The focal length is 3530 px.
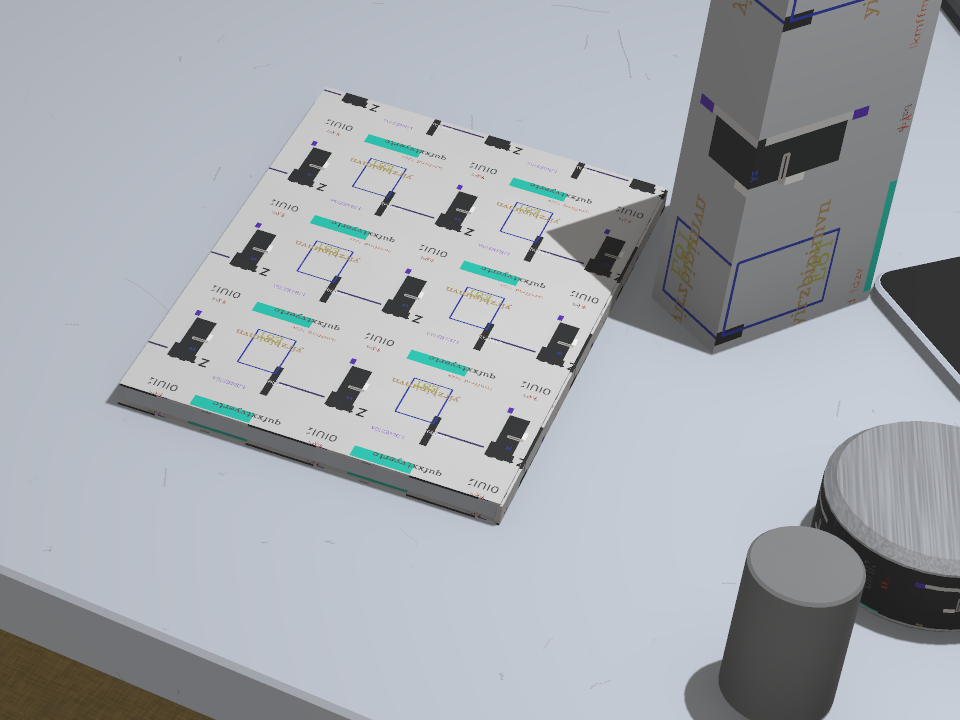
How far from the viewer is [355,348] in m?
1.34

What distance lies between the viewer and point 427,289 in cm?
137.8

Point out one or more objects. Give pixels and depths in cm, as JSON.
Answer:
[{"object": "cylinder", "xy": [791, 624], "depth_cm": 119.3}]

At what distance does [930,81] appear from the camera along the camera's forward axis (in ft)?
5.12

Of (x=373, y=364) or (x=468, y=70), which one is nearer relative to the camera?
(x=373, y=364)

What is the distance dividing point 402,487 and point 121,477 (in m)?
0.10

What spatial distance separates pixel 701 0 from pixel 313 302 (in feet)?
1.02

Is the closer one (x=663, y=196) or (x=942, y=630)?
(x=942, y=630)

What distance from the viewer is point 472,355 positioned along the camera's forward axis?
134.9 cm

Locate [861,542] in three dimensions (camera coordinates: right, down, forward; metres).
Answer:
(0.136, 0.065, 1.260)

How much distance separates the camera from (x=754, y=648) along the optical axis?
120.7cm

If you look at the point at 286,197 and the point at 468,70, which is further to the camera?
the point at 468,70

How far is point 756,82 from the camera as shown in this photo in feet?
4.30

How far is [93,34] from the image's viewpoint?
150.4 centimetres

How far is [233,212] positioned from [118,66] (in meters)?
0.11

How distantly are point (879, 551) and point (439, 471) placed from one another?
6.44 inches

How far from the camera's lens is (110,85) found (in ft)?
4.84

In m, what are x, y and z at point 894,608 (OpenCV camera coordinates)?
(0.149, 0.089, 1.266)
